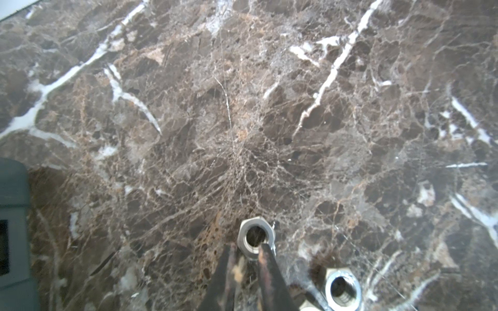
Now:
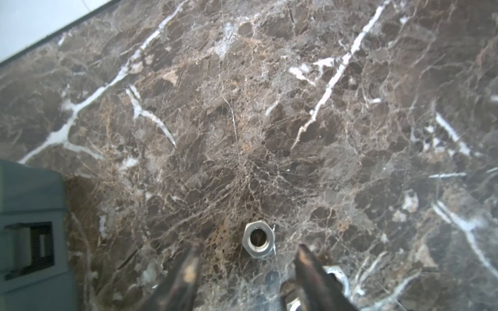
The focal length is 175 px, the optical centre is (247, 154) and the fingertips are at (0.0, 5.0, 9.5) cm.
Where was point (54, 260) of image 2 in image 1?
[9, 267]
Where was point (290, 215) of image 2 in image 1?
[292, 211]
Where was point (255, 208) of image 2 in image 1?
[252, 202]
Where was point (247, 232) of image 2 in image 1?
[243, 230]
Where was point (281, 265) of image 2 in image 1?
[282, 268]
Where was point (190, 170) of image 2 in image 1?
[177, 160]
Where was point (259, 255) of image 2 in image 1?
[257, 256]
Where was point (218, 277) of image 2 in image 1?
[209, 282]
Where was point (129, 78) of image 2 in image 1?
[108, 56]
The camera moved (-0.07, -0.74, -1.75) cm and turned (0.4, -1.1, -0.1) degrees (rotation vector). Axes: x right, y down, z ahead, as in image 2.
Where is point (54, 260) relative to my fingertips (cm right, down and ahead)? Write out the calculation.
In image 1: (9, 267)
Lens distortion: small
With the camera's turn undone = (9, 267) rotated by (-0.4, 1.1, 0.1) degrees = (17, 265)
Shift in x = 17 - 54 = -37 px
Pixels from centre = 17 - 247 = -230 px
Depth = (focal length * move right - pixels from centre * move ahead) / shift = (175 * (-0.07) - (-230) * (-1.75)) / (-37) = (-12.25 - 402.5) / (-37) = -414.75 / (-37) = 11.2 cm
Right of the camera: about -12.4 cm
Down from the camera: about 6.4 cm
Offset = (right, down, depth) - fingertips = (-12.4, 6.4, 11.2) - (0.0, 5.0, 9.5) = (-12.4, 1.4, 1.7) cm
Between the fingers? no
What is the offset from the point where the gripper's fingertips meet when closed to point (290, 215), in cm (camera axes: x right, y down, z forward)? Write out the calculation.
In image 1: (292, 211)
Lens distortion: small
With the camera's turn undone = (292, 211) rotated by (-0.4, 1.1, 0.1) degrees = (296, 213)
Shift in x = 296 - 290 = 6 px, too small to triangulate
Estimated depth: about 13.3 cm
Right of the camera: about 3.3 cm
Down from the camera: about 4.4 cm
Offset = (right, down, depth) - fingertips = (3.3, 4.4, 13.3) - (0.0, 5.0, 9.5) = (3.3, -0.6, 3.8) cm
Between the fingers? no
